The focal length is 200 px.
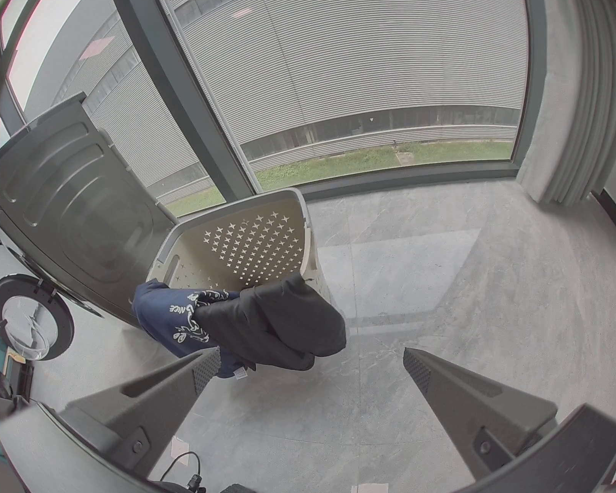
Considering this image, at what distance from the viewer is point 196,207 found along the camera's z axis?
111.9 centimetres

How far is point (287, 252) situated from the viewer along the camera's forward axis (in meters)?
0.58

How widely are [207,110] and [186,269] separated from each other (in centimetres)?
66.9

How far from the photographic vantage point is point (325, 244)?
77.2 cm

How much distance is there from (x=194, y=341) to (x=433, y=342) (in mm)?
579

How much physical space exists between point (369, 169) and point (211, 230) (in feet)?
2.50

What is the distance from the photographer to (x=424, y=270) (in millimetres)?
586

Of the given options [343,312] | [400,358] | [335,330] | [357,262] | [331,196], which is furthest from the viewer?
[331,196]

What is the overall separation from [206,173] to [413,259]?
40.88 inches

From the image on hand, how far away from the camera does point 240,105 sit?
68.9 centimetres

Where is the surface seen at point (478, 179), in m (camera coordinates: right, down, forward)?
(0.851, -0.341, 0.772)

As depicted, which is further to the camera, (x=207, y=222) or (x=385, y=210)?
(x=385, y=210)

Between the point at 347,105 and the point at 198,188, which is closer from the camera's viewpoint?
the point at 347,105

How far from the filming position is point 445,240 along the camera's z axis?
63.1 cm

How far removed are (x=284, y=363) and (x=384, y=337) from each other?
0.28 meters

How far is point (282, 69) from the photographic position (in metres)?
0.58

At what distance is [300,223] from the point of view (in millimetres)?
479

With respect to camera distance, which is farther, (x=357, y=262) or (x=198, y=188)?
(x=198, y=188)

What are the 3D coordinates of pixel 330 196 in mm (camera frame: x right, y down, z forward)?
(110, -245, 943)

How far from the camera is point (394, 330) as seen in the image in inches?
19.75

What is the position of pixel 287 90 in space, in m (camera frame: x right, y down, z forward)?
(-0.076, -0.607, 0.645)

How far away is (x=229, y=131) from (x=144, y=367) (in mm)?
1102

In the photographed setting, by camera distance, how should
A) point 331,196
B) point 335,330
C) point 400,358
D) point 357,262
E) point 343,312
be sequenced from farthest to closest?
point 331,196 → point 357,262 → point 343,312 → point 400,358 → point 335,330
